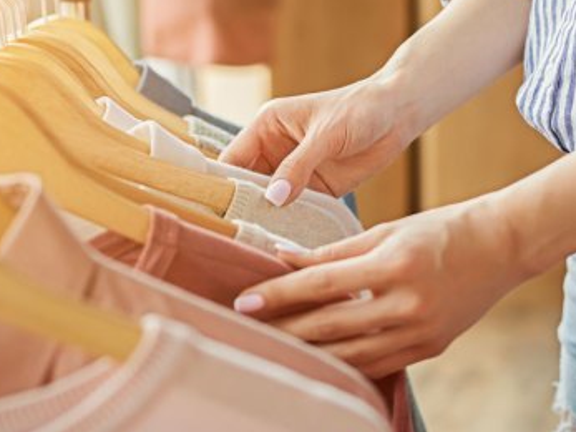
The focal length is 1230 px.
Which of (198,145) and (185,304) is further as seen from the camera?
(198,145)

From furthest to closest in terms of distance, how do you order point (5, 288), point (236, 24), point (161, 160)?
point (236, 24), point (161, 160), point (5, 288)

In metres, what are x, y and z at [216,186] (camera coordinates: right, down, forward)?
(-0.06, -0.02, 0.97)

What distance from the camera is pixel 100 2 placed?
2.49m

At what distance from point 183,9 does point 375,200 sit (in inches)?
50.2

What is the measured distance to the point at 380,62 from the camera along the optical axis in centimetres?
348

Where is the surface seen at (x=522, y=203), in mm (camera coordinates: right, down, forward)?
(158, -8, 824)

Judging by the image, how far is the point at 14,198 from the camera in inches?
28.2

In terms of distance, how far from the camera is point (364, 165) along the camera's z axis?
1.11 meters

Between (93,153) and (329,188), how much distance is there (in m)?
0.26

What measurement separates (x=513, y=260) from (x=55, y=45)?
0.46m

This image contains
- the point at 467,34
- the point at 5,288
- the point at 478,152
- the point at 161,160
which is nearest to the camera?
the point at 5,288

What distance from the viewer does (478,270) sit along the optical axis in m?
0.80

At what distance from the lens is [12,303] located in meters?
0.61

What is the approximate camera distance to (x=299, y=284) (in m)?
0.77

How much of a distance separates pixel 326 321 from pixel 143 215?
0.14m

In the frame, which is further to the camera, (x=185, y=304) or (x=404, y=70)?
(x=404, y=70)

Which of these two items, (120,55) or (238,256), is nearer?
(238,256)

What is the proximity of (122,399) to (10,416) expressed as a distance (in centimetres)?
6

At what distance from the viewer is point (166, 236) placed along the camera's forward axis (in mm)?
768

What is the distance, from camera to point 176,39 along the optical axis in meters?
2.49

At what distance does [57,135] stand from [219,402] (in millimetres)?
330

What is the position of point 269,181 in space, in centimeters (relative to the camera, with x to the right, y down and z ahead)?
(-2, -3, 101)
